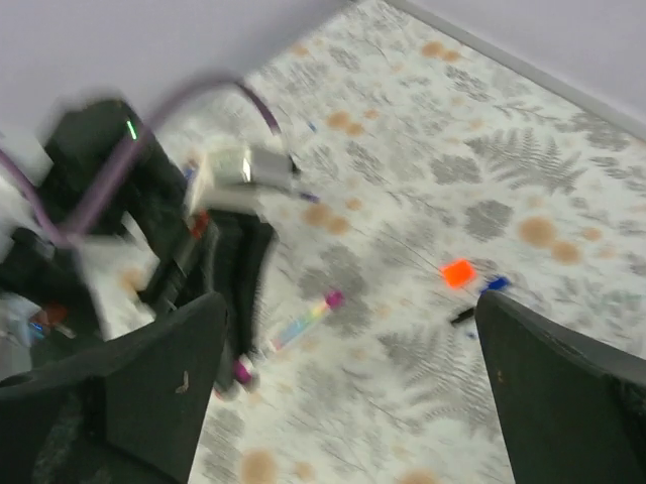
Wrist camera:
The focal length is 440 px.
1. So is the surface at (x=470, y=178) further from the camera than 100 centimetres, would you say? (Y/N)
N
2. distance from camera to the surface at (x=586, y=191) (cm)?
Approximately 50.0 centimetres.
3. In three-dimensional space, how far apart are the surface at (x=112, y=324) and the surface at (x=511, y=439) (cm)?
Somewhere around 63.8 centimetres.
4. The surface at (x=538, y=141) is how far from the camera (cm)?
Looks like 55.8 centimetres.
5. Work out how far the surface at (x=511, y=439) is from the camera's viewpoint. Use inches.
Roughly 4.5 inches.
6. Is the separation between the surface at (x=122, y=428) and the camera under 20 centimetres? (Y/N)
Y
